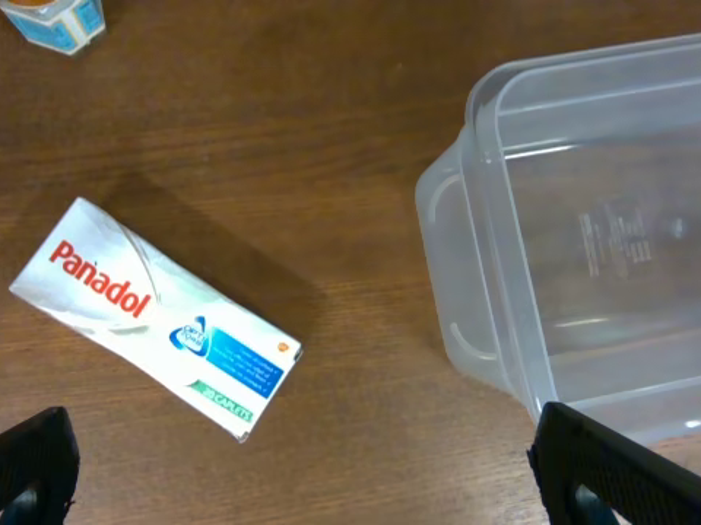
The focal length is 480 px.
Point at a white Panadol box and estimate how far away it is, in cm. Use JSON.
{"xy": [155, 321], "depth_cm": 20.3}
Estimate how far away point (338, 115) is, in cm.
25.4
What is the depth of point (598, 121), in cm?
23.3
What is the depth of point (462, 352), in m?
0.248
